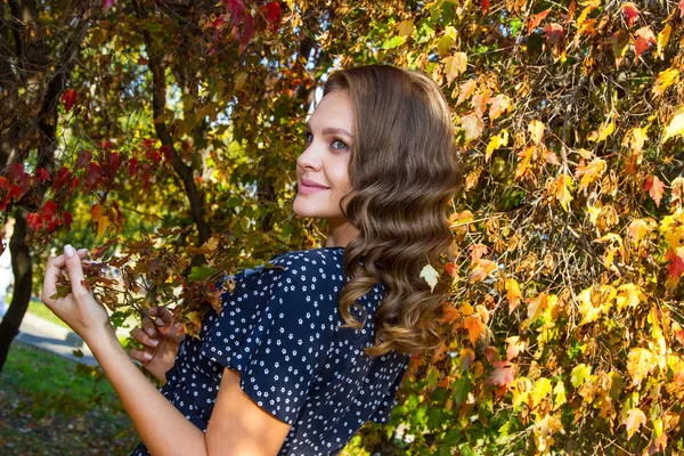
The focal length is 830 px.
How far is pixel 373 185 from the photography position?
1818mm

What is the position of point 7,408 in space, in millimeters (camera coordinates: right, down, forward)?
(-3303, 1784, 8211)

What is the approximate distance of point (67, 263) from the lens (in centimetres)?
166

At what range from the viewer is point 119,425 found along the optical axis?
328 inches

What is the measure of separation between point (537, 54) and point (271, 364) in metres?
2.13

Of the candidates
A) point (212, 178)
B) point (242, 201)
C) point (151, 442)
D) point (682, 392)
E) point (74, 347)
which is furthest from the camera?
point (74, 347)

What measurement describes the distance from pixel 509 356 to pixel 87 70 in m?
1.98

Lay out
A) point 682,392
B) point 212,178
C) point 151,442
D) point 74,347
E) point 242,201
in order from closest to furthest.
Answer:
1. point 151,442
2. point 682,392
3. point 242,201
4. point 212,178
5. point 74,347

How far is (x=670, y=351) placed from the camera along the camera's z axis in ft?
8.64

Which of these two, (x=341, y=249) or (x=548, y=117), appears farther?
(x=548, y=117)

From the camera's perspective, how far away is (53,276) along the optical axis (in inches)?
66.4

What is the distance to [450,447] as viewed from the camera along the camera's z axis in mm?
3438

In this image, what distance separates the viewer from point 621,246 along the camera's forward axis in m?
2.69

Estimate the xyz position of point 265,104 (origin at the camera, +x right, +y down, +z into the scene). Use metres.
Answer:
(-0.34, -0.54, 3.64)

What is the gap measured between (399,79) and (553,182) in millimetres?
1050

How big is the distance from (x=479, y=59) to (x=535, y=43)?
1.10 feet

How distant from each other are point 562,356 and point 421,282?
1406 millimetres

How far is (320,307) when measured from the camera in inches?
63.8

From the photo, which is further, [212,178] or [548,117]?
[212,178]

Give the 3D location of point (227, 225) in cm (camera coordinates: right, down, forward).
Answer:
(-65, -2, 472)

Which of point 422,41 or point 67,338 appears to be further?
point 67,338

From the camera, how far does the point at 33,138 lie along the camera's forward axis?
3.25 meters

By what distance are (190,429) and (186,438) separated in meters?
0.02
